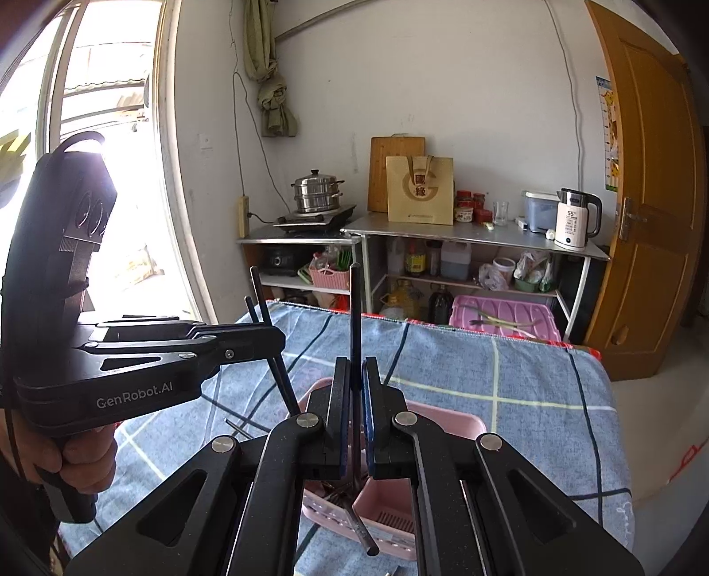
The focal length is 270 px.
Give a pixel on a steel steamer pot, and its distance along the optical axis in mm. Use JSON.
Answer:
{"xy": [319, 190], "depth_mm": 1294}

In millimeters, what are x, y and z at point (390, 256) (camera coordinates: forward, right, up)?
(1471, 206, 225)

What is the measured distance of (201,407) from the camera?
1.198ft

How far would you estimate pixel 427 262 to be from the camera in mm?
1448

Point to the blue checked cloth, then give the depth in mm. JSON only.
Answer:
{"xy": [509, 380], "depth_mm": 363}

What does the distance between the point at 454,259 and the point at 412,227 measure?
34.7 centimetres

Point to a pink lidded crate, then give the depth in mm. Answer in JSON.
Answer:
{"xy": [505, 316], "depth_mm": 1150}

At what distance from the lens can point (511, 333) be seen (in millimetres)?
1033

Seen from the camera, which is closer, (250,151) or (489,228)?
(489,228)

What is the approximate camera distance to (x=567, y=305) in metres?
1.02

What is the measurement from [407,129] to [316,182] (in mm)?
585

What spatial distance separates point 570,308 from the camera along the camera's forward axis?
96.4cm

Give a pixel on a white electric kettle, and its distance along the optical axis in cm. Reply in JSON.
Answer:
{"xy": [576, 219], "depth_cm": 75.2}

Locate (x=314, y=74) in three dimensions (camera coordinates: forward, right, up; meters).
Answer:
(1.251, -0.234, 1.371)

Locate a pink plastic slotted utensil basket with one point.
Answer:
(443, 425)

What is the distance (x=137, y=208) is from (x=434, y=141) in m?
3.81

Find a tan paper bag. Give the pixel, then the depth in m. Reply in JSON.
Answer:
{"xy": [420, 188], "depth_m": 1.144}

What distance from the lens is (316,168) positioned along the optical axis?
5.110 feet

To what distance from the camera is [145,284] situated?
2.96 m

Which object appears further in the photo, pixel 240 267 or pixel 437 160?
pixel 240 267

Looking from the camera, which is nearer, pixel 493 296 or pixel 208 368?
pixel 208 368

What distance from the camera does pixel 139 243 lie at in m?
2.96

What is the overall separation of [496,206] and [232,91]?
1556 mm
